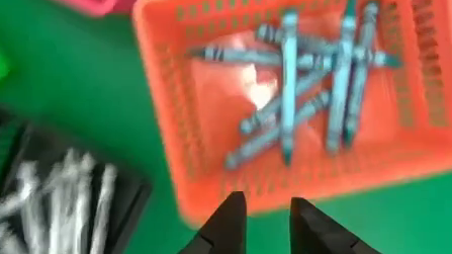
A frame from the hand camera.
**if the hand moves 9 cm straight ahead, does it still fall short of the orange basket at [309, 84]
Return JSON.**
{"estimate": true}

**Determine whether the gripper is lined up with the orange basket at [309, 84] to a tolerance of 2 cm. Return JSON.**
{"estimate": false}

